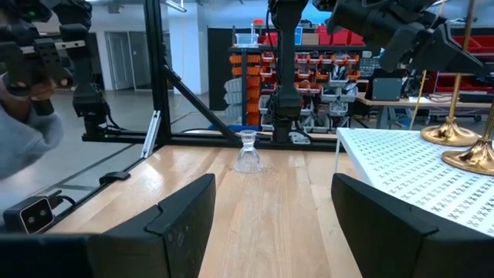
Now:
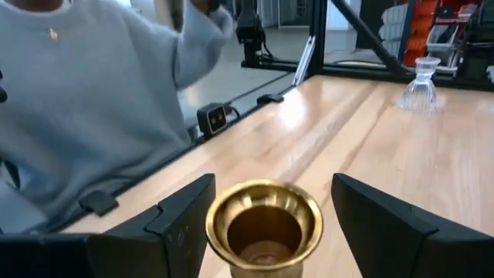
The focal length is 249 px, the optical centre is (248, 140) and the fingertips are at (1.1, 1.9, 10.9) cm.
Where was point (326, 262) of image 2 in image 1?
out of view
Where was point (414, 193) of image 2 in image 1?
[247, 252]
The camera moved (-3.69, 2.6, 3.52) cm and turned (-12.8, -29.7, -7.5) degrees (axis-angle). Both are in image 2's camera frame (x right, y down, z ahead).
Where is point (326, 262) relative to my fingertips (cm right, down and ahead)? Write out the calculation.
In image 1: out of view, so can't triangulate
Estimated depth ~ 22.8 cm
Right of the camera ~ 7.3 cm
Down from the camera ~ 11.3 cm
From the fingertips = (right, down, depth) - fingertips = (7.3, 11.3, 22.8) - (1.1, 1.9, 10.9) = (6.2, 9.4, 11.9) cm
Is that point where the fingertips would close? no
